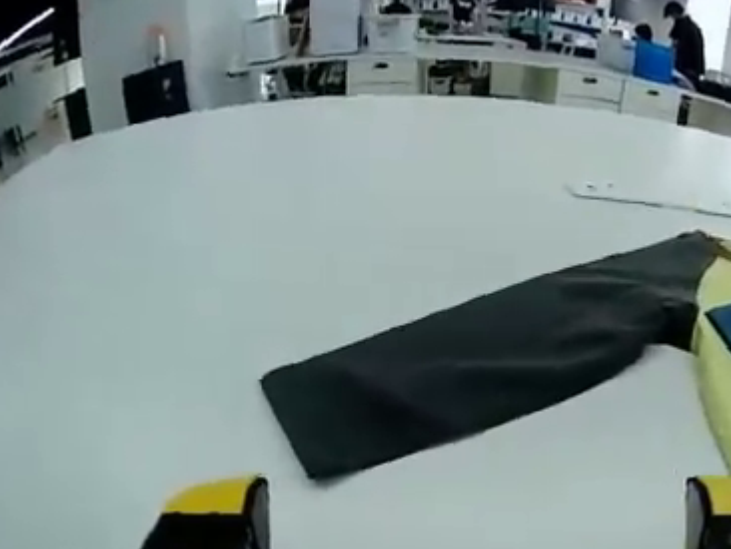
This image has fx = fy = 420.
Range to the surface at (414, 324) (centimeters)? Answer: 29.1
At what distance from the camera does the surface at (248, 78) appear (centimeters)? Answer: 262.7
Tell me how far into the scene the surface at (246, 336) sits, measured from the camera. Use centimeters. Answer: 29.7
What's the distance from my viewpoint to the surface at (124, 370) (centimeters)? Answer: 27.7
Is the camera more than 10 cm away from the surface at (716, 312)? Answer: Yes
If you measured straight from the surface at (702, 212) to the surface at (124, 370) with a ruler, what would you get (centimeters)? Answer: 66.3
